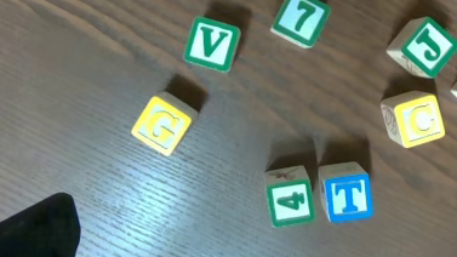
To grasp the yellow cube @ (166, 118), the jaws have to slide left.
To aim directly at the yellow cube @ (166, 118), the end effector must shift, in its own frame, down.
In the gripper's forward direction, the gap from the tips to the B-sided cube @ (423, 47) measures 0.171 m.
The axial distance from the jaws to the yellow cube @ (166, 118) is 0.148 m.
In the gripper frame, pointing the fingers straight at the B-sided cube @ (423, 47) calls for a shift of 0.103 m right and 0.024 m down.
